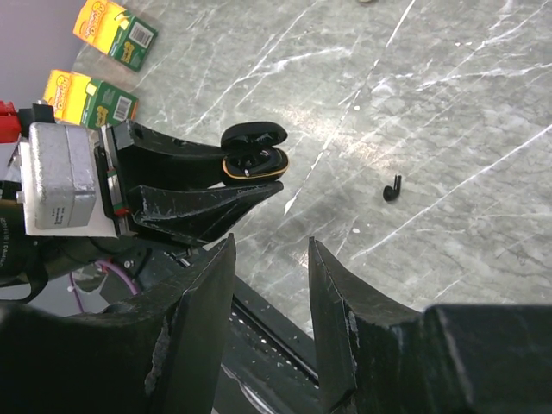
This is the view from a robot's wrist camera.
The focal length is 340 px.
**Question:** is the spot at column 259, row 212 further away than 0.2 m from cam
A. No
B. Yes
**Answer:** B.

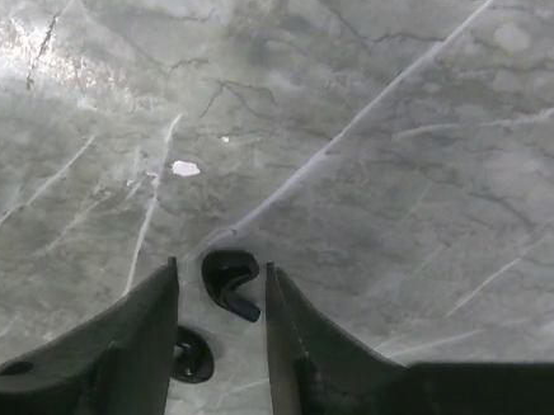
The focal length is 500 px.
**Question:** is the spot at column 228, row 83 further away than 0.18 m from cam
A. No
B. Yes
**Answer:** A.

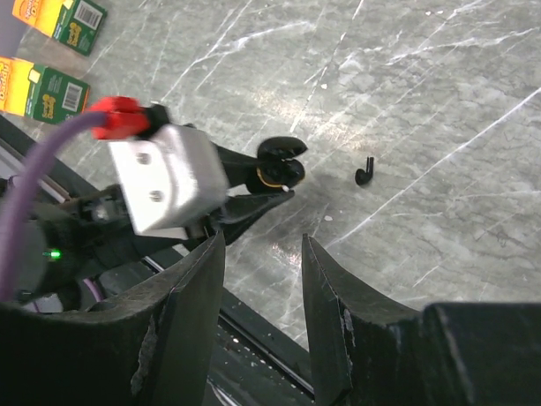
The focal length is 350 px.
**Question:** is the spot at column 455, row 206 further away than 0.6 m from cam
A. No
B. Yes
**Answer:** A.

